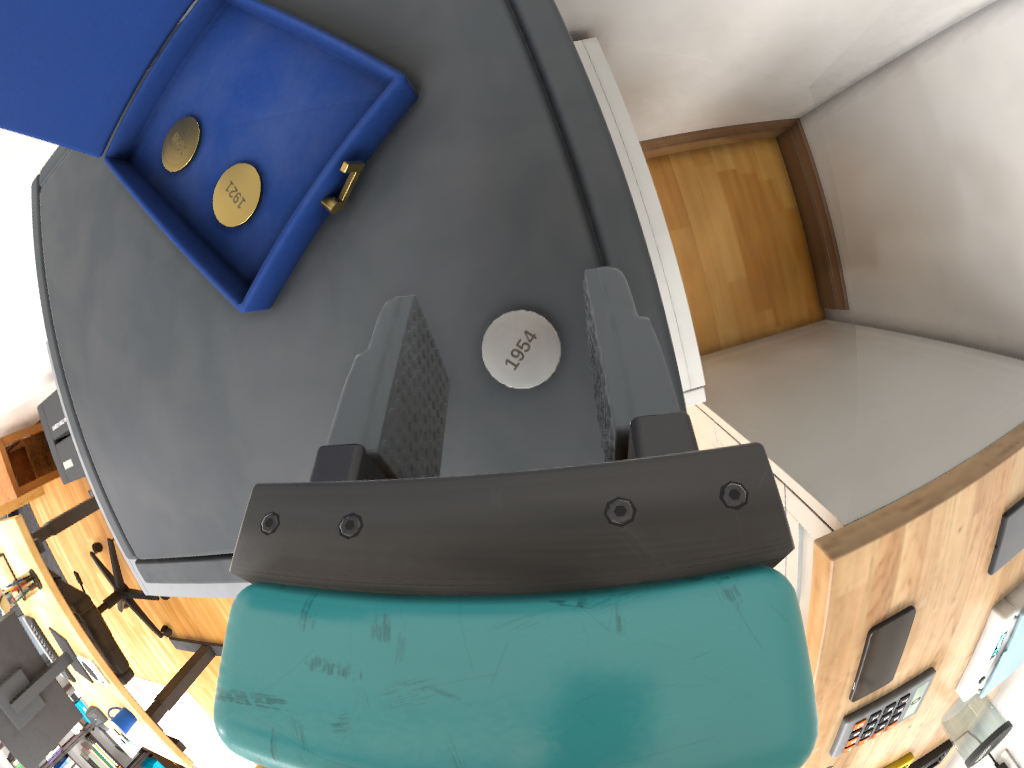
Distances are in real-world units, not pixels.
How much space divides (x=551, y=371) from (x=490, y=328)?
0.030m

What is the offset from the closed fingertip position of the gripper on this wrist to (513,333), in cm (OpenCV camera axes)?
(0.1, -0.4, 4.4)

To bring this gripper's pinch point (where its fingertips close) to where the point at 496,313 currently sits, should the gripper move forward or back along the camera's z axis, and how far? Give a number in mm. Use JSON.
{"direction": "forward", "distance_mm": 45}

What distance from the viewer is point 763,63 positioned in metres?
0.528

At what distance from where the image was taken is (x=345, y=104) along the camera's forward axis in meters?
0.157

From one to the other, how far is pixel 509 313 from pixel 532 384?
0.099 ft

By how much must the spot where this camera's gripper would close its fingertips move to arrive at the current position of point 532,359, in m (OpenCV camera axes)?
(0.009, 0.006, 0.046)

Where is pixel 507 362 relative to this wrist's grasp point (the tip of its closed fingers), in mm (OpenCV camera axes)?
(-1, 7, 46)

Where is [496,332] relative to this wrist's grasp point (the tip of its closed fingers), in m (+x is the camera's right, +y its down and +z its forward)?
(-0.006, -0.005, 0.044)

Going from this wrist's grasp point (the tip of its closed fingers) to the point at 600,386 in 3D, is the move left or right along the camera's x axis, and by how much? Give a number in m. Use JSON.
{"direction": "right", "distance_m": 0.021}

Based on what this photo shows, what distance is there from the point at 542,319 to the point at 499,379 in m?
0.030

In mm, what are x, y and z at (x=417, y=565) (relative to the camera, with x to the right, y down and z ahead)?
(-14, 27, 61)

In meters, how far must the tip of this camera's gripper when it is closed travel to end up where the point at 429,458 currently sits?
0.044

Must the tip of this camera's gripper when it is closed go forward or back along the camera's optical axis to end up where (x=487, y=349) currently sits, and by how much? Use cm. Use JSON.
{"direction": "forward", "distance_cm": 4.6}

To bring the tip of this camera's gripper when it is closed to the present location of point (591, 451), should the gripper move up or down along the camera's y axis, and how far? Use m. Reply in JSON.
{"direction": "down", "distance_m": 0.045}

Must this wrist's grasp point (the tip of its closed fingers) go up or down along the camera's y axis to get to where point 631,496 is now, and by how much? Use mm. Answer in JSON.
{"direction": "down", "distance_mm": 33}

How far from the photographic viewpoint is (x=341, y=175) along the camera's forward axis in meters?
0.156

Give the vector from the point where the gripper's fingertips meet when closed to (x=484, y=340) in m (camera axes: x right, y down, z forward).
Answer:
(-0.010, -0.002, 0.046)

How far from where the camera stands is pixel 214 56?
0.153 meters

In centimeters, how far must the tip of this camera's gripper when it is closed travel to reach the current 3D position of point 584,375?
5.8
